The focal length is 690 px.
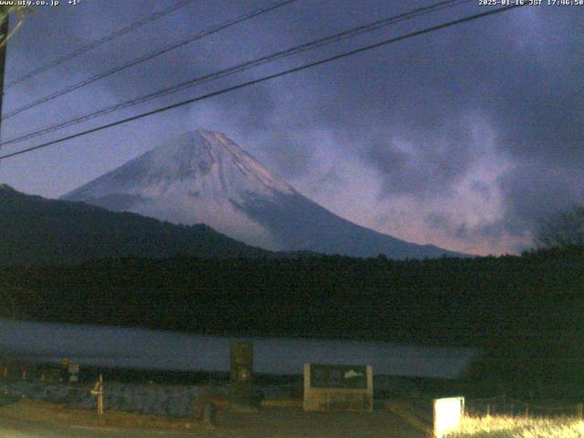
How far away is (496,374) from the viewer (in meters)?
37.8

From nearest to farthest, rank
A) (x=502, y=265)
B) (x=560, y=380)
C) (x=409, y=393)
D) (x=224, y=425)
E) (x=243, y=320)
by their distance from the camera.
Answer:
(x=224, y=425) → (x=409, y=393) → (x=560, y=380) → (x=502, y=265) → (x=243, y=320)

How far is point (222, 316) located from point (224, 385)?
42188 mm

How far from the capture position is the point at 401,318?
60.6 meters

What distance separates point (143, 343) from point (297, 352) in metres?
13.1

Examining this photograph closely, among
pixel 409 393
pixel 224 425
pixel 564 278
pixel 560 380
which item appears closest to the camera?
pixel 224 425

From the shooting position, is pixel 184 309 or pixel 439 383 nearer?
pixel 439 383

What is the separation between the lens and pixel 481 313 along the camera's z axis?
173 ft

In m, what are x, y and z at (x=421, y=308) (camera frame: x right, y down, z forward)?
(11.31, 7.87, 60.34)

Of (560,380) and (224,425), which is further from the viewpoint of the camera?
(560,380)

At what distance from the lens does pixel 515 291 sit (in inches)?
2034

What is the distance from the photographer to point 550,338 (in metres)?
42.6

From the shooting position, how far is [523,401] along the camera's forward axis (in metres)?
25.0

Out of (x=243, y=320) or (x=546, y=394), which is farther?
(x=243, y=320)

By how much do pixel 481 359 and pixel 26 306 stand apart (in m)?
26.7

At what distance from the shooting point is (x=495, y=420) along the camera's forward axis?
14117 millimetres

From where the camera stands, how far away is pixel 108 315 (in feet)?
239

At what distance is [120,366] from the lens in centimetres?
3947

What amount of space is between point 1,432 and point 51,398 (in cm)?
1016

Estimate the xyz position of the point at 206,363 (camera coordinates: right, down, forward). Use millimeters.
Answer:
(-5390, 9136, 43531)

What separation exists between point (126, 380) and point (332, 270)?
145ft

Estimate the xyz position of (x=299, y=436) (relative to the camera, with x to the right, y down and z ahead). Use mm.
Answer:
(175, 4912, 15555)

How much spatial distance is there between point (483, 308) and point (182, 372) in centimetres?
2660
